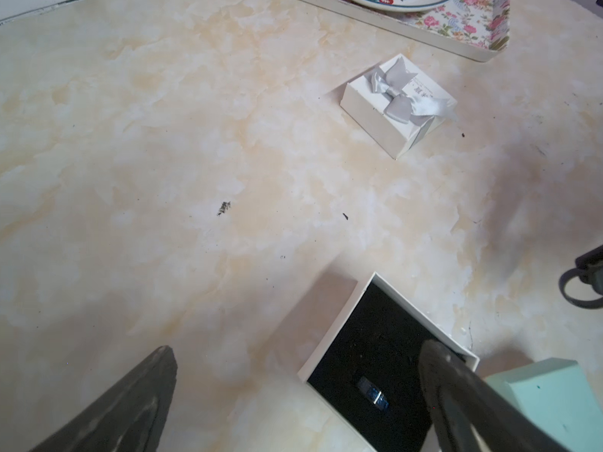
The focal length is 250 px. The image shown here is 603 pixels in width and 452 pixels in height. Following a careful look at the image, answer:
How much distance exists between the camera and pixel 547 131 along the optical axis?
0.882 feet

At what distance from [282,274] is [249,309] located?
0.105 ft

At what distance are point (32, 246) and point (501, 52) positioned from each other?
1.636ft

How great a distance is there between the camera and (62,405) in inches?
5.75

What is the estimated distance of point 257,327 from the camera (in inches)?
6.78

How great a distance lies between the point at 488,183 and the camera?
0.24 m

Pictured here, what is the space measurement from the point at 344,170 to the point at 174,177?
143 millimetres

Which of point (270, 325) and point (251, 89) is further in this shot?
point (251, 89)

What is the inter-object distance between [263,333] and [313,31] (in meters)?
0.30

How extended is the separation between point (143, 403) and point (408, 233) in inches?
7.60

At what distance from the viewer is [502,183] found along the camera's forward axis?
0.24 meters

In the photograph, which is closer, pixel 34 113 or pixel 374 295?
pixel 374 295

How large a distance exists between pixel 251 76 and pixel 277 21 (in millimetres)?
90

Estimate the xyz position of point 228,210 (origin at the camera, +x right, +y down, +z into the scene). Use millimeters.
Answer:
(-57, -12, 198)

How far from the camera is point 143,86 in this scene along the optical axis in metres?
0.23

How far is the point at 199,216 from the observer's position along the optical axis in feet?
0.64

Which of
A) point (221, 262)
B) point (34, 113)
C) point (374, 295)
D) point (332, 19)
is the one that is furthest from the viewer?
point (332, 19)

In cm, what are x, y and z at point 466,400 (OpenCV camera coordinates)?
(4.6, 4.5, 7.4)

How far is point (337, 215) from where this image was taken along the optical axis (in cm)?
20.8

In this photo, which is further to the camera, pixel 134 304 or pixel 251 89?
pixel 251 89

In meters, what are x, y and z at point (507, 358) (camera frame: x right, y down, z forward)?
(0.142, 0.086, 0.184)

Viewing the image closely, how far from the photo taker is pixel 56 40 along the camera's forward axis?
0.24 meters

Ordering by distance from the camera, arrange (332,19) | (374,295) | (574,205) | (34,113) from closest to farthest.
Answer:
(374,295) → (34,113) → (574,205) → (332,19)
